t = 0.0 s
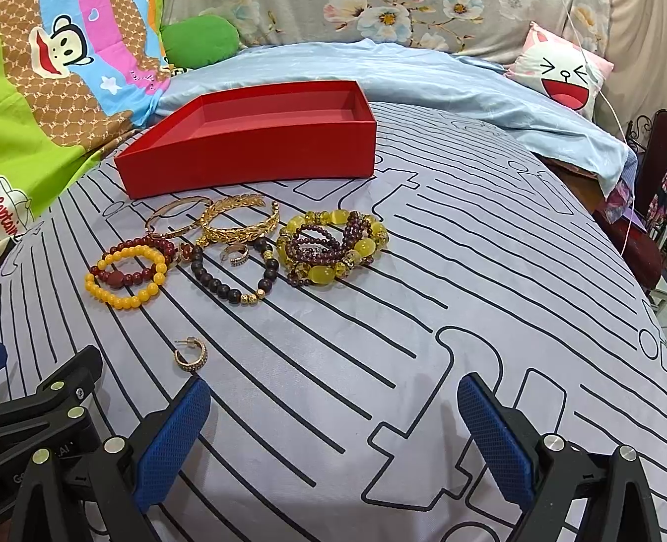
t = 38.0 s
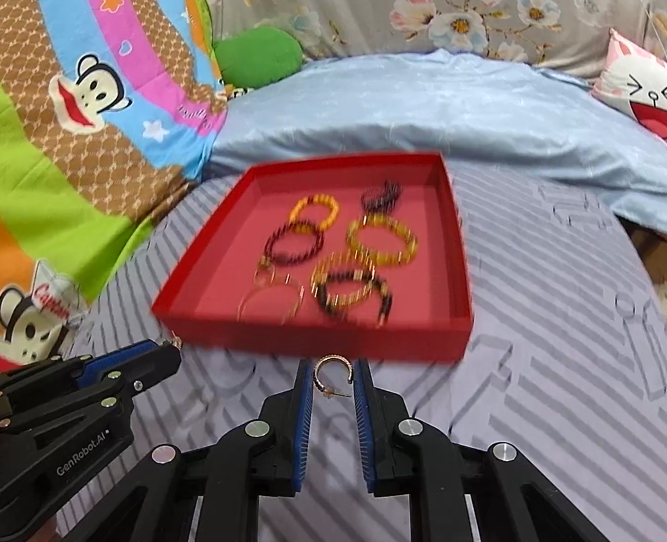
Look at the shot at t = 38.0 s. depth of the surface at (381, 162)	34.6 centimeters
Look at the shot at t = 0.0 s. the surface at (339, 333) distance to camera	15.0 centimeters
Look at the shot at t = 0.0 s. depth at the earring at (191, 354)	14.2 centimeters
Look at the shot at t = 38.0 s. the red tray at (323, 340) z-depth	19.6 centimeters
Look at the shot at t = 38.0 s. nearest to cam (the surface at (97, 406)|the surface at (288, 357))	the surface at (97, 406)
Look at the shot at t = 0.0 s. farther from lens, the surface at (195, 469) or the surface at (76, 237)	the surface at (76, 237)
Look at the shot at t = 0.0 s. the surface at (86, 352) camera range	11.5 centimeters
